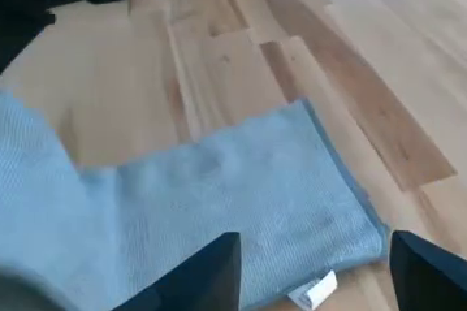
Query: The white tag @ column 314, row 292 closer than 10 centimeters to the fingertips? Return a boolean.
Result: false
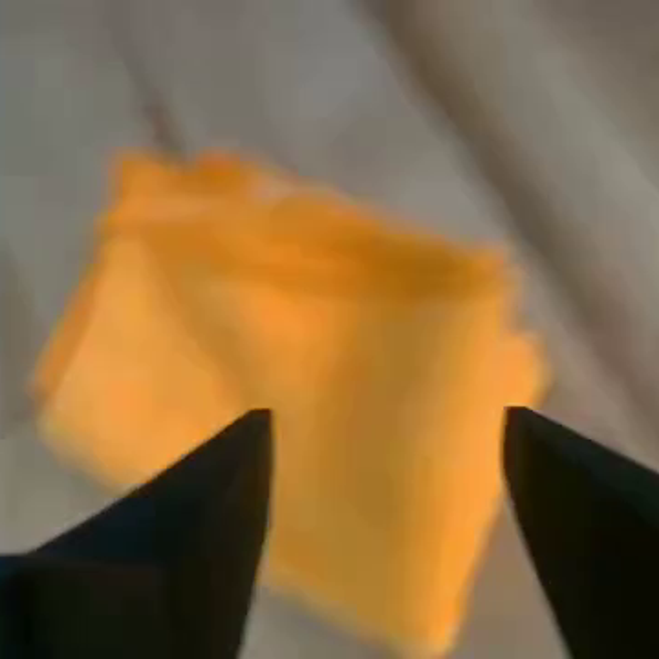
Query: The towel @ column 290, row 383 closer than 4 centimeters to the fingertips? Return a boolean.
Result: false
